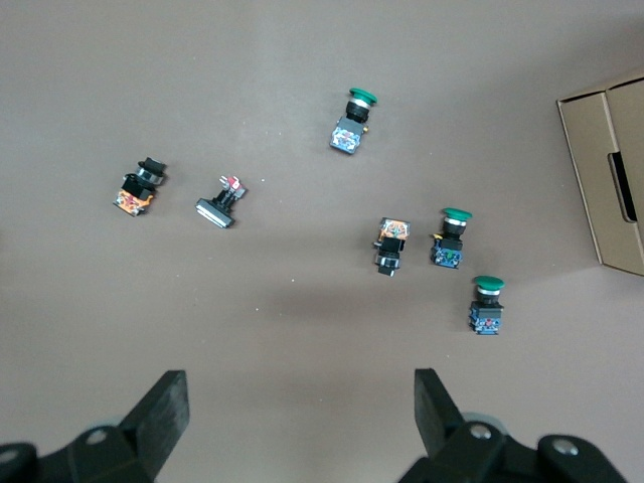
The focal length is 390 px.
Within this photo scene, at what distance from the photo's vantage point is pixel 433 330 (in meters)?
0.569

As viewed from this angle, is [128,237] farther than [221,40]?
Yes

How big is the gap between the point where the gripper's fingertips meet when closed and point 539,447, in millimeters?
93

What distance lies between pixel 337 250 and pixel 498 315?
24.0 cm

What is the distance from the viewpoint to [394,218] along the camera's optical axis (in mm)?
541

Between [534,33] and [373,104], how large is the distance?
0.748 ft

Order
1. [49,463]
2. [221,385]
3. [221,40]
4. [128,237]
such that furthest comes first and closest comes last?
[221,385] > [128,237] > [221,40] > [49,463]

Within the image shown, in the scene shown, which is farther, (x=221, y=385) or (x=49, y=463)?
(x=221, y=385)

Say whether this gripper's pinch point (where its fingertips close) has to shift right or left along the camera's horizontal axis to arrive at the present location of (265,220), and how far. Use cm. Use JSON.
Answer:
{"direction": "left", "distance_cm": 7.1}

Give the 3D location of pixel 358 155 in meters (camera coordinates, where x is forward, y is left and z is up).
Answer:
(0.526, -0.046, 0.118)

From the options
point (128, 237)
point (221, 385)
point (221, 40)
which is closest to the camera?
point (221, 40)

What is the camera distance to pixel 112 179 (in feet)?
1.728

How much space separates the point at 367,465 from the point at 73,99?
0.677 metres

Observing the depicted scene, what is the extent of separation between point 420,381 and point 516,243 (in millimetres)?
475

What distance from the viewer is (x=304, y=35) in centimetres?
50.0

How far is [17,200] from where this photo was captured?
53.0 cm

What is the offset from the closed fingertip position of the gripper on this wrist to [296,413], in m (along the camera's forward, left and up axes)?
(0.426, 0.032, -0.199)

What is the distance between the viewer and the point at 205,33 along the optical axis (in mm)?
498

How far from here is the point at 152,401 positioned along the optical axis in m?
0.123

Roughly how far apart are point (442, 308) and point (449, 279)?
4.4 centimetres

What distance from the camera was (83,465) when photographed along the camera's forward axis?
3.64 inches

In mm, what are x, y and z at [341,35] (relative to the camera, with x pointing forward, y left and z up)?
(500, -22, 268)

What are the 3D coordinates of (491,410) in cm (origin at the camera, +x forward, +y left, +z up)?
(59.3, -25.6, -25.6)

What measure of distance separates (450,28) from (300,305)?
0.422m

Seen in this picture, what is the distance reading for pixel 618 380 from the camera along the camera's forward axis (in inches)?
23.13

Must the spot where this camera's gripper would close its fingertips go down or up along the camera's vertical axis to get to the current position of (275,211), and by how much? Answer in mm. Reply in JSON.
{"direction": "up", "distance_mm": 103}

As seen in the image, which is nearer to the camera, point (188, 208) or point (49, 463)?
point (49, 463)
